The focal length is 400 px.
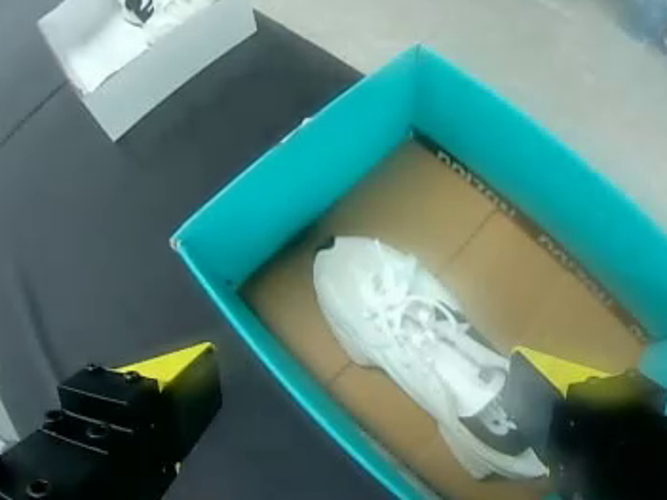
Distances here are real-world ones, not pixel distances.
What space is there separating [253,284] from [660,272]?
1.338 ft

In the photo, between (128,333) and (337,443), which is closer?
(337,443)

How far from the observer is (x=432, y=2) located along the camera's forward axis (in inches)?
65.71

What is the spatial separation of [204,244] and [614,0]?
8.768ft

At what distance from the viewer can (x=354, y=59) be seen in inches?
61.56

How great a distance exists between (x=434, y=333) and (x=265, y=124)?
0.347 metres

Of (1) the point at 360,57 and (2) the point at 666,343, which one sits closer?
(2) the point at 666,343

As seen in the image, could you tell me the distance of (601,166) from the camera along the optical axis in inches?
50.72

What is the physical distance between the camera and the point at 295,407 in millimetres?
382

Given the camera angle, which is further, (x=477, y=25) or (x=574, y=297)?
(x=477, y=25)

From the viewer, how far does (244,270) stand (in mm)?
412

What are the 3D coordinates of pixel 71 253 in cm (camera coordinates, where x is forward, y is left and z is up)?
(46.5, 35.9, -1.5)

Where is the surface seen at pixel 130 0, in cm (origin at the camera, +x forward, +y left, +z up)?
(55.6, 38.3, 43.4)

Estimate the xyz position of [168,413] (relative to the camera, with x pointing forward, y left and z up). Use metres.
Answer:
(0.081, 0.038, -0.038)

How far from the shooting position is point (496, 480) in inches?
12.94

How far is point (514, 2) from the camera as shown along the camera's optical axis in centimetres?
164.2

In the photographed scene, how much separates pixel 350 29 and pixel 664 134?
1.558 m

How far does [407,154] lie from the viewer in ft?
1.518

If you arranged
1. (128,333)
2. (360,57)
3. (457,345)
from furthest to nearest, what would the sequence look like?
1. (360,57)
2. (128,333)
3. (457,345)

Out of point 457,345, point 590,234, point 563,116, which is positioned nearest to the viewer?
point 457,345

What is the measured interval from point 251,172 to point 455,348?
0.211 m

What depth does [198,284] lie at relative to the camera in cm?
43.6

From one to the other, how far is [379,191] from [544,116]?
1305 millimetres
